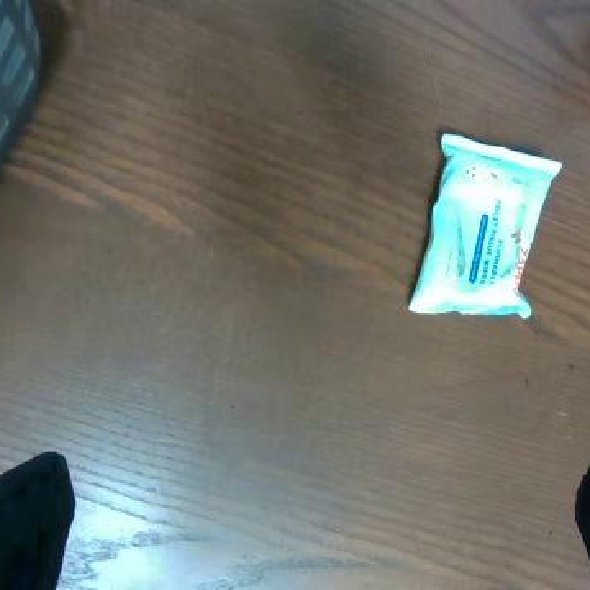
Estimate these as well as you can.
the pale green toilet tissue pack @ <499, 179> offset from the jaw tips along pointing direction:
29.4 centimetres.
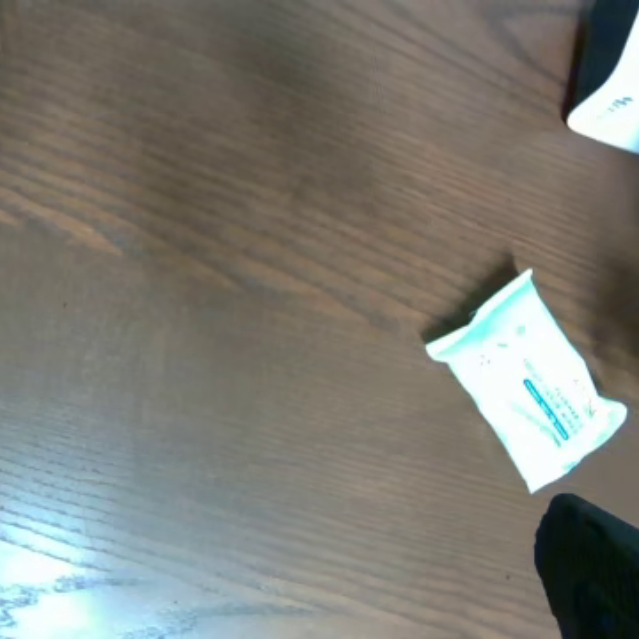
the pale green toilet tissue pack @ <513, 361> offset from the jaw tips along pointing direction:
26.3 centimetres.
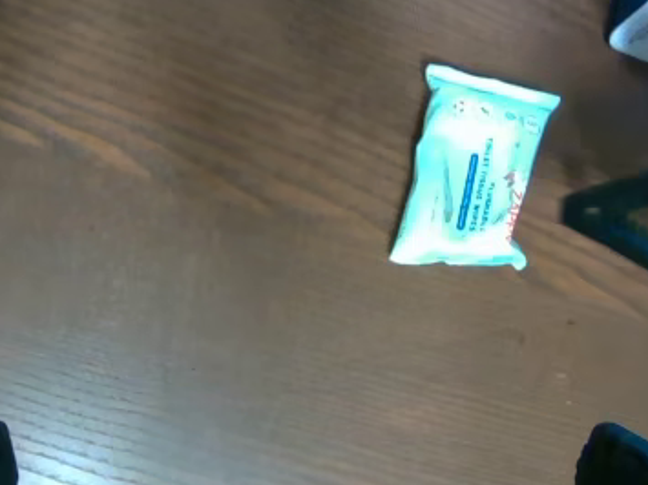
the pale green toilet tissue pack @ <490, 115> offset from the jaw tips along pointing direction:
29.4 centimetres.
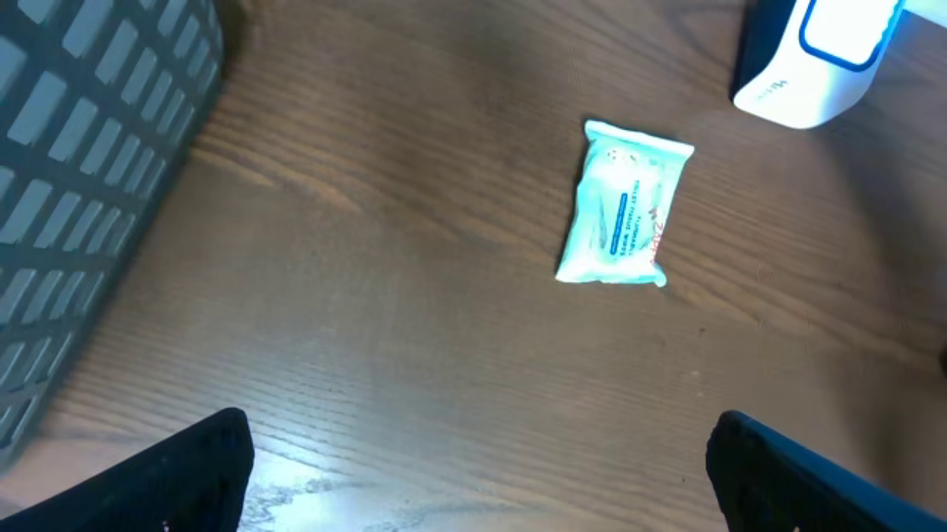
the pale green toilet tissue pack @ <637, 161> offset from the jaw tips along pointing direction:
29.4 centimetres.
